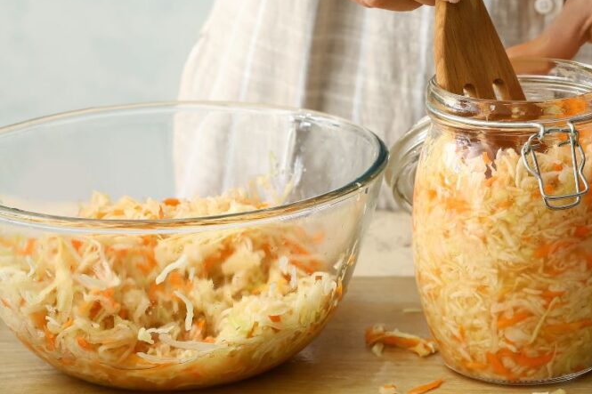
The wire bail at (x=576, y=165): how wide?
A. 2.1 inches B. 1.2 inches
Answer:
B
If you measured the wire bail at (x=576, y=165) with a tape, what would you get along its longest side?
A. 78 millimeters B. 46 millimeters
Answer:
B
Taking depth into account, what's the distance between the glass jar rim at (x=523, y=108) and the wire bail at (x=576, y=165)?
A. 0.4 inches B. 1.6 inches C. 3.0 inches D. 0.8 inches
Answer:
B
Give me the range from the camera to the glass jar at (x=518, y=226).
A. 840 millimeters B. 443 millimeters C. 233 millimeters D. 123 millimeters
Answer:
A
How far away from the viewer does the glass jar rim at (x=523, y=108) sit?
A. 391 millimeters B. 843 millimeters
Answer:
B
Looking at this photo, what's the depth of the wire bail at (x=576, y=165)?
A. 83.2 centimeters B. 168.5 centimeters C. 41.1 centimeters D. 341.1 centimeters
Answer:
A
